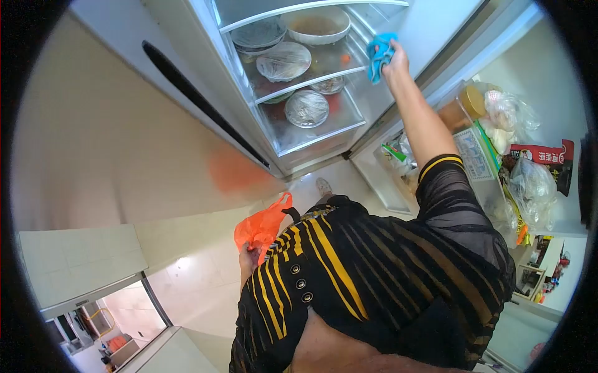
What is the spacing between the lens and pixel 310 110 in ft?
2.588

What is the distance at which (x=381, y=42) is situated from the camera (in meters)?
0.346

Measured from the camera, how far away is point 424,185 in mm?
284

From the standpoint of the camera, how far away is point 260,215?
83.7 cm

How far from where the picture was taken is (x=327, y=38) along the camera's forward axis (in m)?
0.472

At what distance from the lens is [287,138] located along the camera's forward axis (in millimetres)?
882

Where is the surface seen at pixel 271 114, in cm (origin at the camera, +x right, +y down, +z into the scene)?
(-15.4, -33.8, 90.4)

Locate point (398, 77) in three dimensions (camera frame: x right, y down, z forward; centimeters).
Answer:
(20.3, -22.4, 32.5)

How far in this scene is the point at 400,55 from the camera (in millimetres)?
314

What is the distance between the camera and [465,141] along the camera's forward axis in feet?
0.894

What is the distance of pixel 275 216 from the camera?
2.739ft
